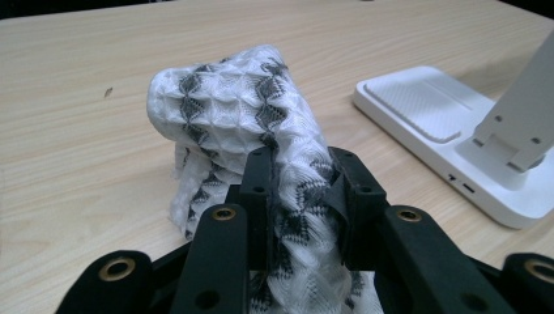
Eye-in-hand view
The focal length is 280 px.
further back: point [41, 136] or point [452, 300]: Point [41, 136]
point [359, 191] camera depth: 7.4 centimetres
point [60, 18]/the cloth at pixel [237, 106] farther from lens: Point [60, 18]
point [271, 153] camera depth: 9.6 centimetres
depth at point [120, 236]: 16.9 centimetres
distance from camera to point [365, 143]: 23.9 centimetres
